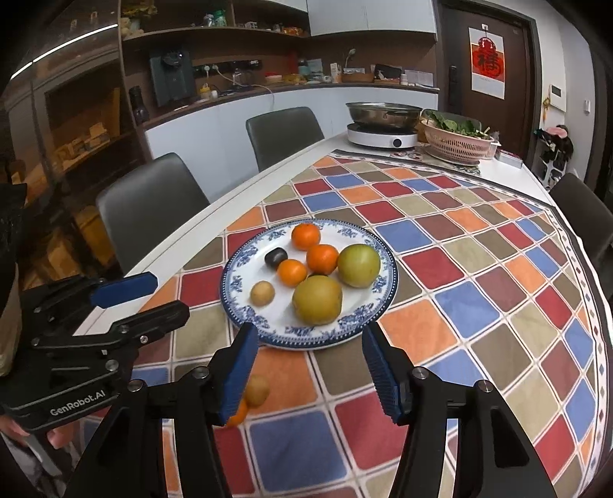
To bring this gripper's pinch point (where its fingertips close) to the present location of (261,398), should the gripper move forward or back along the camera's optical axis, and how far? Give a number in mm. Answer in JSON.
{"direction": "forward", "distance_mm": 45}

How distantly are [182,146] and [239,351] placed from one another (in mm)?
1024

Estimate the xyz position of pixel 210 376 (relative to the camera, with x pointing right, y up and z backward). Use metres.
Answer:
(-0.036, -0.041, -0.074)

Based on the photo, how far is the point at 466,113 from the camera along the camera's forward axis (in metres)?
1.46

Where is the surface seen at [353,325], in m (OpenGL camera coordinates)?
(0.042, -0.060, -0.224)

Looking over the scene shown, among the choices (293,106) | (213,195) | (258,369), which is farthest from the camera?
(293,106)

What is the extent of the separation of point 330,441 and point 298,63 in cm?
255.1

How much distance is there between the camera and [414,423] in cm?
5.4

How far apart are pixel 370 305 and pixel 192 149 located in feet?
3.28

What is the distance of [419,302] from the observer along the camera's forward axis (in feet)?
0.81

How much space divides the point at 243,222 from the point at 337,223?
0.566 feet

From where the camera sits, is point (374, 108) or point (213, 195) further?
point (213, 195)

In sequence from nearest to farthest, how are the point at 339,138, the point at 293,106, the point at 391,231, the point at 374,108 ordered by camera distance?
the point at 391,231 < the point at 374,108 < the point at 339,138 < the point at 293,106

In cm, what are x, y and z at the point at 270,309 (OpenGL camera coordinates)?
(-4.4, -5.1, -25.8)

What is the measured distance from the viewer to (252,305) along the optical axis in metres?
0.26

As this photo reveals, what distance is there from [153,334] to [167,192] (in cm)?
77.2

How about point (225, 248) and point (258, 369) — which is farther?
point (225, 248)

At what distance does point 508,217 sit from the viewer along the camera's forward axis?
358mm

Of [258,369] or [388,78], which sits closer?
[258,369]

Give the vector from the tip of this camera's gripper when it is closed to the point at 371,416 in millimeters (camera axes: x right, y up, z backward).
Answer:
(51, -92, -37)

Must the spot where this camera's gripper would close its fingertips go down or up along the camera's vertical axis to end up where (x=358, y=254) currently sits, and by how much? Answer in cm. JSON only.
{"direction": "up", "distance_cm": 4.7}

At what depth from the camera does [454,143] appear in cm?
50.8

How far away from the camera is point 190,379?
0.230 ft

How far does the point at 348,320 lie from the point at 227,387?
6.81 inches

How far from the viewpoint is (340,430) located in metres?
0.16

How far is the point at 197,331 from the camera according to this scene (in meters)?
0.25

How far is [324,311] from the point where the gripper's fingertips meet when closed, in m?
0.09
